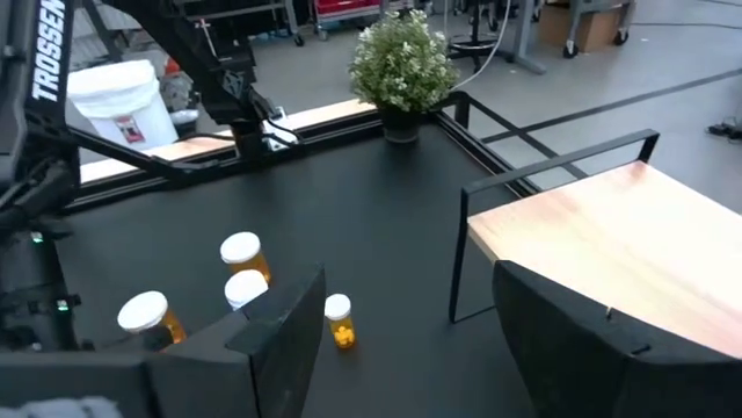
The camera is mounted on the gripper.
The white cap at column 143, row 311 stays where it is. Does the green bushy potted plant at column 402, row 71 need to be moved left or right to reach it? Left.
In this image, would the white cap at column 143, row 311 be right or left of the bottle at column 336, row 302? Left.
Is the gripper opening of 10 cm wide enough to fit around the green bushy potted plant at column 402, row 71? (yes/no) No.
